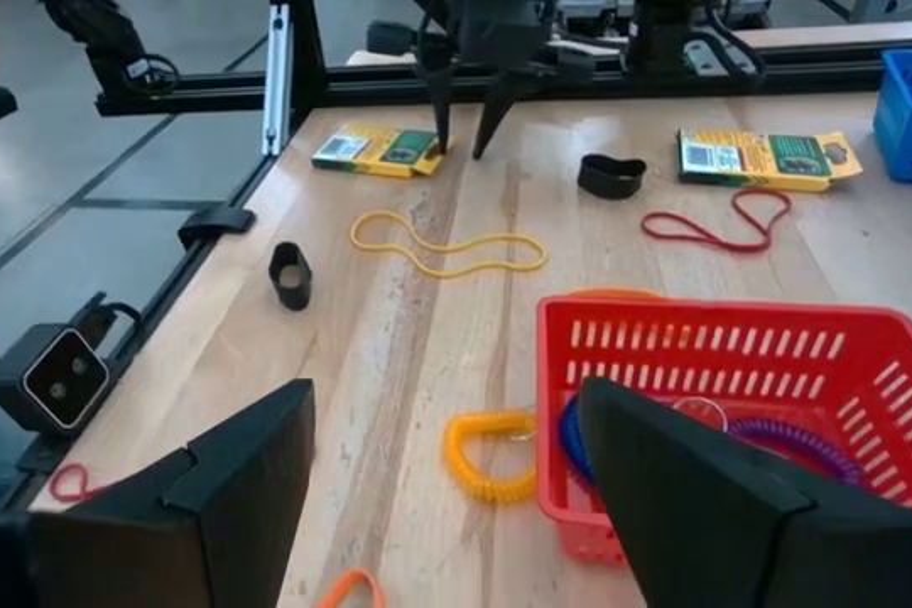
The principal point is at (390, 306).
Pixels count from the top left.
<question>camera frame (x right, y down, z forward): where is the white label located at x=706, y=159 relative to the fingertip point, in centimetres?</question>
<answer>[23.5, -13.3, 31.6]</answer>
